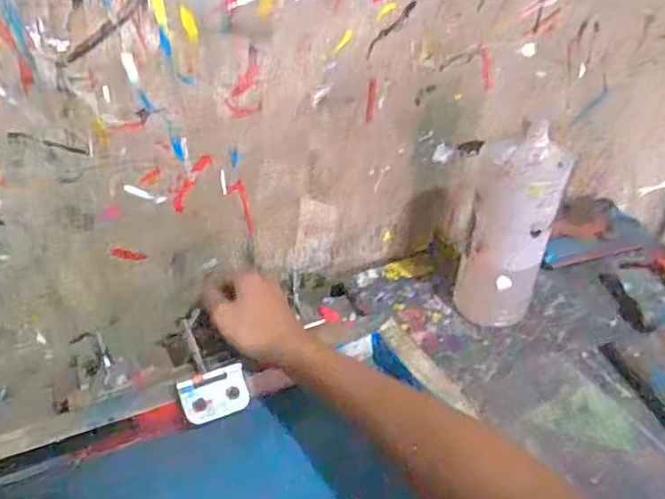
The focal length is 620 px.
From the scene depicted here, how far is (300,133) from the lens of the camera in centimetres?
63.3

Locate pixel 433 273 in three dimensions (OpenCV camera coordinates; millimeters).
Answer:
(124, 29, 756)

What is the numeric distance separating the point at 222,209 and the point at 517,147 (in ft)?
0.985

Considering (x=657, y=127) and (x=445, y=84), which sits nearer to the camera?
(x=445, y=84)

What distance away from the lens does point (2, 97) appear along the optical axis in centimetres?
49.6

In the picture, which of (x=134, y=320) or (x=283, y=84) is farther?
(x=134, y=320)

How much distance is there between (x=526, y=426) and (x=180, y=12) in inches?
18.72

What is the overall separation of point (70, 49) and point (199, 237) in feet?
0.750

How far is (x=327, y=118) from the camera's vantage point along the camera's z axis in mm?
636

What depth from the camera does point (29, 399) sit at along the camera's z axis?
2.170 ft

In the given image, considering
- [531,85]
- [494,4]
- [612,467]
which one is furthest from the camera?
[531,85]

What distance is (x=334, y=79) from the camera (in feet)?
2.016

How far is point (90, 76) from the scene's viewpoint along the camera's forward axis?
51.6 centimetres

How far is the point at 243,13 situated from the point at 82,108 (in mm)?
162

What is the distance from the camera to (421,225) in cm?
76.1

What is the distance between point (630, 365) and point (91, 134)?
574 mm

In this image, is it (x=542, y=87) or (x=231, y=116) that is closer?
(x=231, y=116)

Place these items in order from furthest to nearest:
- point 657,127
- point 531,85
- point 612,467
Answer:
point 657,127 > point 531,85 > point 612,467

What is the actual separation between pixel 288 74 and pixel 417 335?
0.991 ft

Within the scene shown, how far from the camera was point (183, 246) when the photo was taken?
65.4 cm

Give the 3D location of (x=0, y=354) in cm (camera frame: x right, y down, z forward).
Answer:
(-34.7, 10.9, 63.4)

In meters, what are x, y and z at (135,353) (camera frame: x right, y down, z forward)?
(-0.216, 0.114, 0.670)

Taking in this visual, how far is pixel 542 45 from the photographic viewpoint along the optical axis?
688 millimetres
